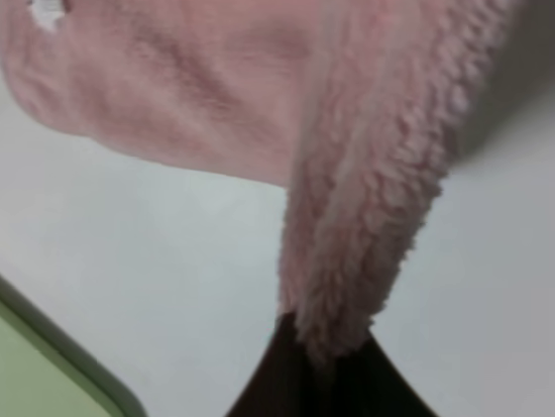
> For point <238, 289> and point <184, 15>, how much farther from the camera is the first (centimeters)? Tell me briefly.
I'd say 4.2 centimeters.
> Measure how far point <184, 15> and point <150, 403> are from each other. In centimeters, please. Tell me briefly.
That's roughly 21.4 centimeters.
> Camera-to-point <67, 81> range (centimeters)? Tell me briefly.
Looks like 29.1 centimeters.
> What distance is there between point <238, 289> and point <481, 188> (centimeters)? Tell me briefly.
Best guess: 12.6 centimeters.
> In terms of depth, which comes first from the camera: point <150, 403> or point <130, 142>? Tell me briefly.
Point <130, 142> is closer to the camera.
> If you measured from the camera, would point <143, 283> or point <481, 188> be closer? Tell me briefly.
Point <481, 188>.
